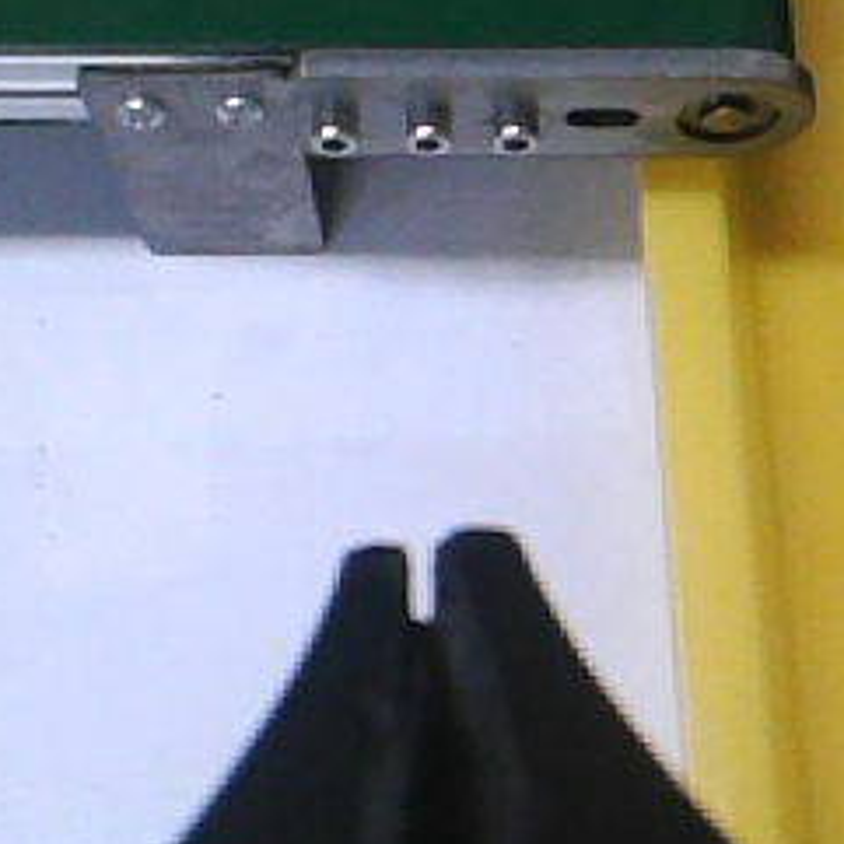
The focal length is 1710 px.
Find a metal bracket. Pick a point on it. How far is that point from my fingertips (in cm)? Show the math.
Where the fingertips would meet: at (450, 673), depth ≈ 11.7 cm
Metal bracket: at (204, 141), depth ≈ 28.5 cm
Forward = object depth - fingertip depth = 28.5 - 11.7 = 16.8 cm
Right of the fingertips ≈ -4.0 cm
Down from the fingertips ≈ -4.3 cm
Straight-line distance = √(forward² + right² + down²) = √(16.8² + (-4.0)² + (-4.3)²) = 17.8 cm
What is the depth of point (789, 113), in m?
0.271
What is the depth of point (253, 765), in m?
0.085
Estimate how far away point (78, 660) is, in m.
0.298
